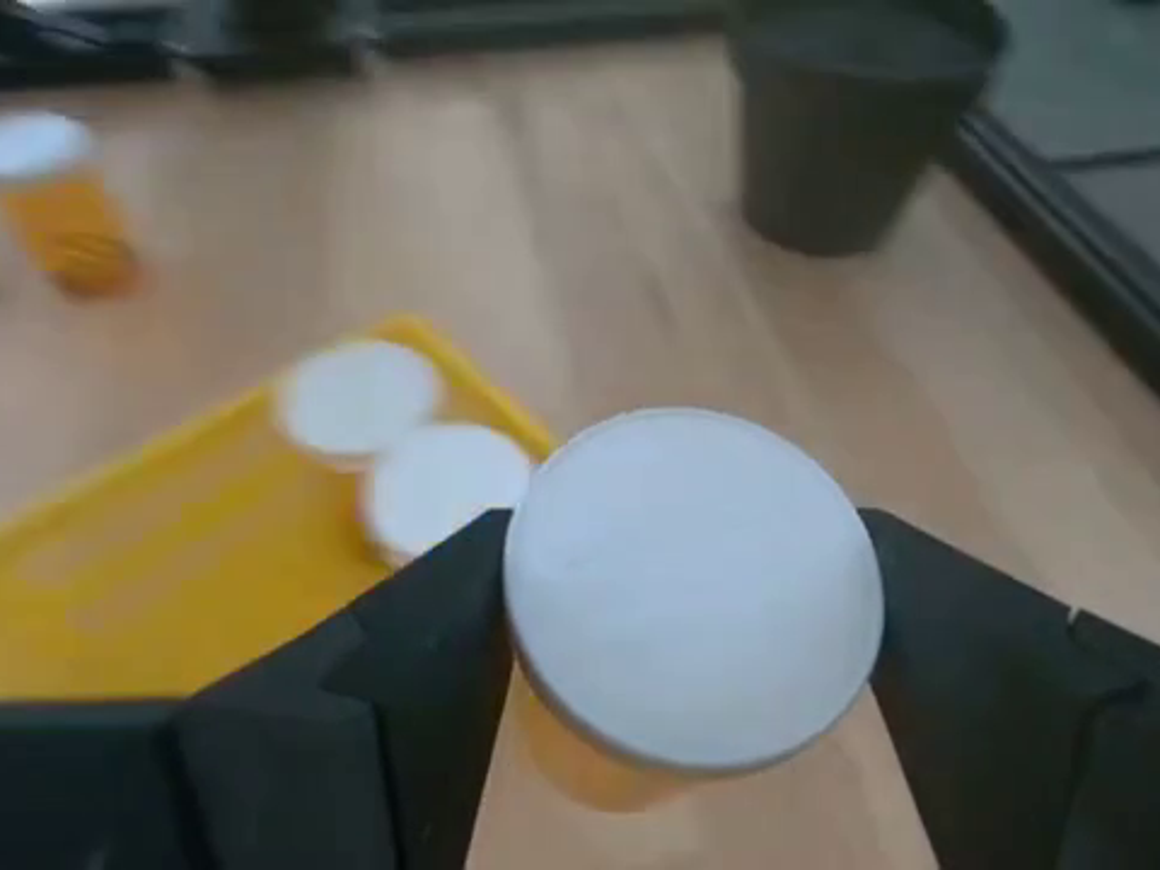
1. Does the white cap at pixel <689, 552> surpass 0.91 in in width?
yes
2. How far back from the lens is the white cap at pixel <689, 552>?
approx. 3.9 in
